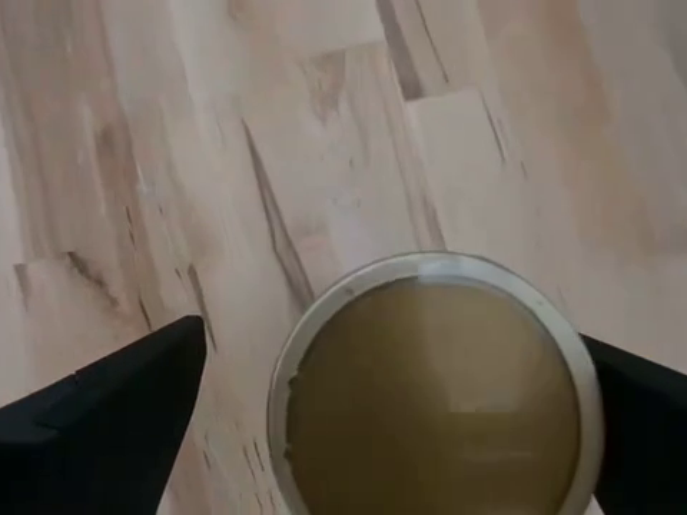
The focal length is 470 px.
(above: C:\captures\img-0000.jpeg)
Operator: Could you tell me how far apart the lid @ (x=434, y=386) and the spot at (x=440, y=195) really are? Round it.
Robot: ~13 cm
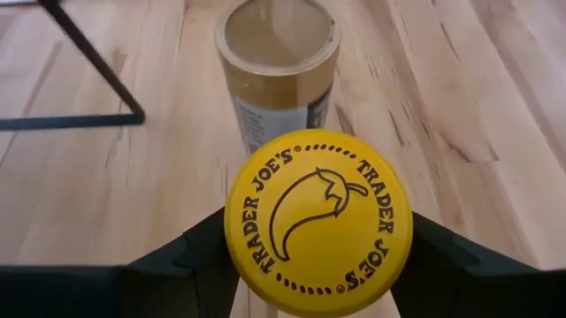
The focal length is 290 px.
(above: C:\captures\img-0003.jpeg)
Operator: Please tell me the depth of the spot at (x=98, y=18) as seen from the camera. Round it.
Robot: The spot at (x=98, y=18) sits about 32 cm away.
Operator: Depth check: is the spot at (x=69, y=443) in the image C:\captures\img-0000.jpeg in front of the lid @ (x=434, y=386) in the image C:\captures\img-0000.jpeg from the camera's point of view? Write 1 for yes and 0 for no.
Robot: 1
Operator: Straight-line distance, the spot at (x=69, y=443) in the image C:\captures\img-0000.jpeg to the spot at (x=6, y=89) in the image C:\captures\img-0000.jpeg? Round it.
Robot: Somewhere around 20 cm.
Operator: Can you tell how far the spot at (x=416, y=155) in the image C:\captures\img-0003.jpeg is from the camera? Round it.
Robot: Approximately 23 cm.
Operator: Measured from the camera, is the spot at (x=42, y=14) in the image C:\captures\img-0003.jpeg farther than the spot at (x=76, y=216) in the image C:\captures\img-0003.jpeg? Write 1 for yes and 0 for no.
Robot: 1
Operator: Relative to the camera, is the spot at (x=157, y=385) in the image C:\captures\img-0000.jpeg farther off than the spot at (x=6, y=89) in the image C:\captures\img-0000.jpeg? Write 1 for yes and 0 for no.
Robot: 0
